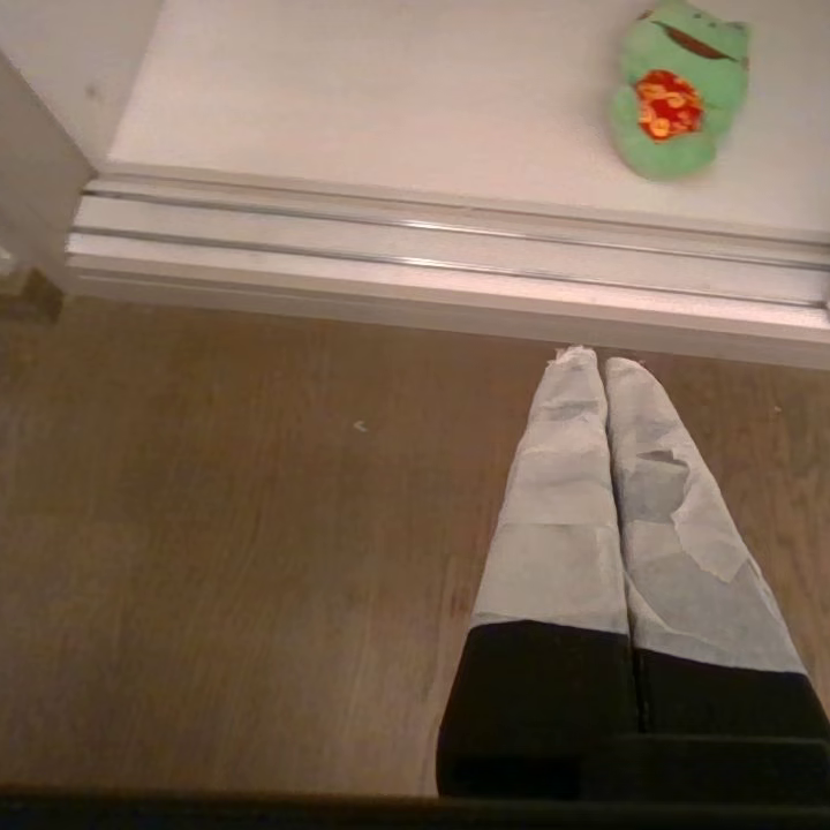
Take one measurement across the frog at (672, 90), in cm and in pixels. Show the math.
Actual span ≈ 11.4 cm
Opposite edges: (621, 80), (743, 104)
Span in pixels = sqrt((743 - 621)^2 + (104 - 80)^2) = 124 px
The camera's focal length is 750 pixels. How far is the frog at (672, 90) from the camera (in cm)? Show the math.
Depth = focal length * actual span / span in pixels = 750 * 11.4 / 124 = 69.0 cm
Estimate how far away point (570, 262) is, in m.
0.683
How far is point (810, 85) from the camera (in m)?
0.748
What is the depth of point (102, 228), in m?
0.678
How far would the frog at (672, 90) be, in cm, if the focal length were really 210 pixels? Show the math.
Depth = focal length * actual span / span in pixels = 210 * 11.4 / 124 = 19.3 cm
